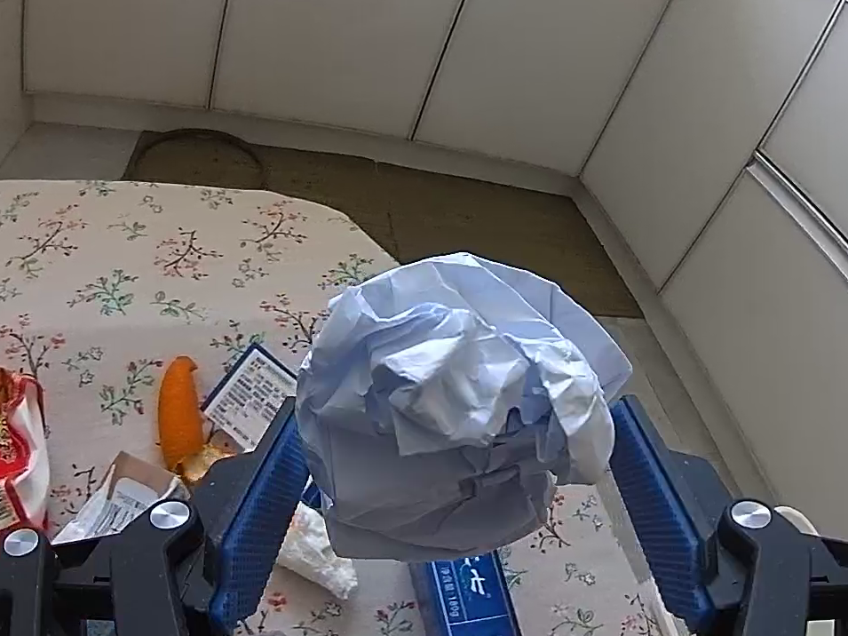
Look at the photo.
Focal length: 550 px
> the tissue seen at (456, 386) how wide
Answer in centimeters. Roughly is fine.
Approx. 6 cm.
